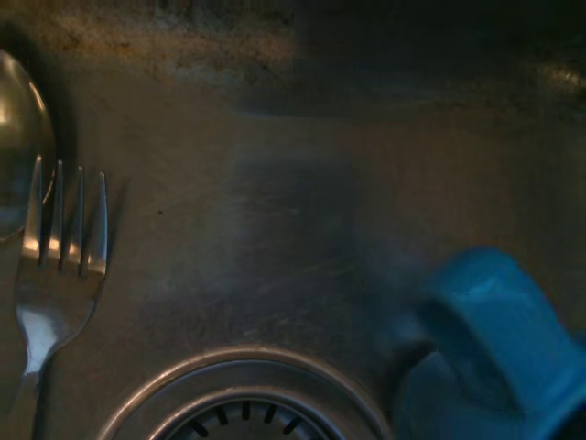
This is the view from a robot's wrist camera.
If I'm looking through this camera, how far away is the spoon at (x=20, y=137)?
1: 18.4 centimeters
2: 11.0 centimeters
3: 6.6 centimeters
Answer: 1
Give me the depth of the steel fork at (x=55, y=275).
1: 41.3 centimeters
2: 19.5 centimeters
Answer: 2
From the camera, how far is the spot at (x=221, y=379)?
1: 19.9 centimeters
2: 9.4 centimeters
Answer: 1
